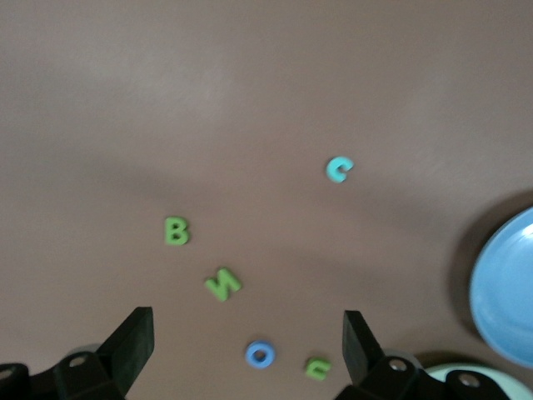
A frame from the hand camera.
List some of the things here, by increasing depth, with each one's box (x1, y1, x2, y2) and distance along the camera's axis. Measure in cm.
blue letter C: [326, 157, 354, 183]; 34.5 cm
blue plate: [470, 208, 533, 368]; 36.2 cm
green letter: [165, 217, 189, 246]; 36.4 cm
green letter N: [205, 268, 242, 302]; 37.1 cm
blue letter O: [246, 341, 276, 369]; 39.6 cm
green letter: [306, 358, 331, 381]; 39.6 cm

